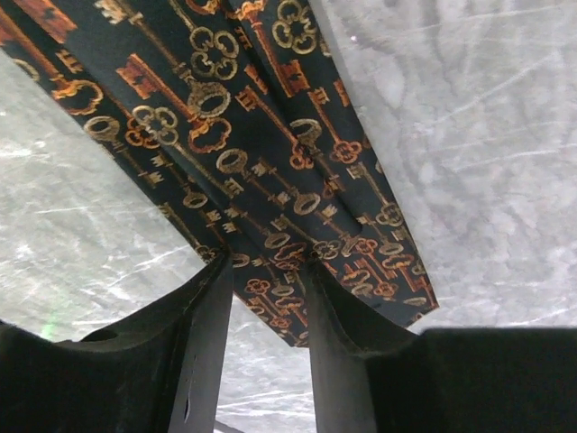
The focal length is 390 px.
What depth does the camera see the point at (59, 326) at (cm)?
18.4cm
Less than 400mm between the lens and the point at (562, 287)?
Yes
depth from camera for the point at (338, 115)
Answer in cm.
11.1cm
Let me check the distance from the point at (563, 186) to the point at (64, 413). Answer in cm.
16.8cm
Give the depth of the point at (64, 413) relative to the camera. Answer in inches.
1.5in
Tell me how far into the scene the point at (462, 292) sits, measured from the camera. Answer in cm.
19.8cm
